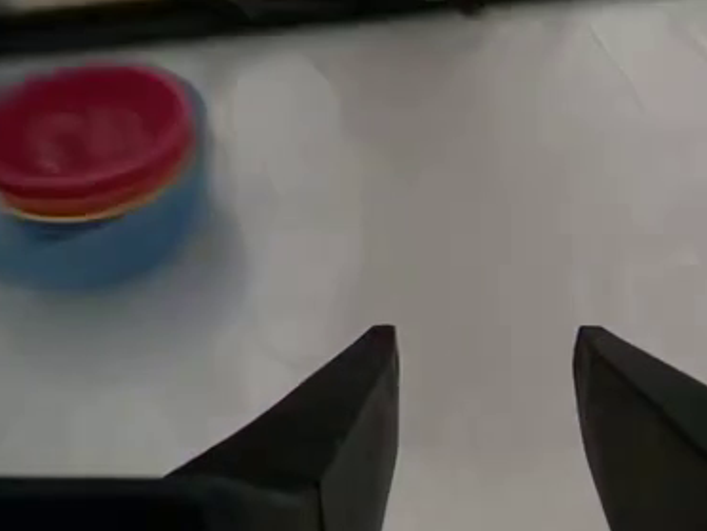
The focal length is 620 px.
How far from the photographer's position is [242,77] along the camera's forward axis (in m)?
0.52

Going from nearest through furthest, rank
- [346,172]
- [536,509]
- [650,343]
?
[536,509]
[650,343]
[346,172]

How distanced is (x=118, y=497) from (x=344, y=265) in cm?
34.7

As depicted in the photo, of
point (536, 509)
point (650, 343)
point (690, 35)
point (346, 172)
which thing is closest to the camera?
point (536, 509)

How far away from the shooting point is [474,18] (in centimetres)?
55.3

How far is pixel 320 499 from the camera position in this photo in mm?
59

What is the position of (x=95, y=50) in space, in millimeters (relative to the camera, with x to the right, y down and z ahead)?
(-221, -186, 553)

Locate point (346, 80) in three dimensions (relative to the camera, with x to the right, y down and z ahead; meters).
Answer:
(-0.004, -0.151, 0.503)

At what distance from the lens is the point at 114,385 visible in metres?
0.34

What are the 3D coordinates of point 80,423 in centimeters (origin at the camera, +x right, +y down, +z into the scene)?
(-13.8, 8.0, 33.4)

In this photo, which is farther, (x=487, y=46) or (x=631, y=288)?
(x=487, y=46)

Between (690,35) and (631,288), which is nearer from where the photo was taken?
(631,288)

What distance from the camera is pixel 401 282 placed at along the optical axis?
1.218 ft

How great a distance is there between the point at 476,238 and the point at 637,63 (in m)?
0.25

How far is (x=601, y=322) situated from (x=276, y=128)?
0.27m

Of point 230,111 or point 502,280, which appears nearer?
point 502,280

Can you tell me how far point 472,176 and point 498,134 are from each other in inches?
1.99

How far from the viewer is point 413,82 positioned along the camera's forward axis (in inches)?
19.52

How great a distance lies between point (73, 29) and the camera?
0.57 metres

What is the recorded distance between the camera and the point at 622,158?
42.3cm

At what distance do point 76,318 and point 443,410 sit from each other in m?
0.22

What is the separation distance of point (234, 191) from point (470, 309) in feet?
0.60

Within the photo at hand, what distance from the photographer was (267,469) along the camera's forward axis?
2.40 inches
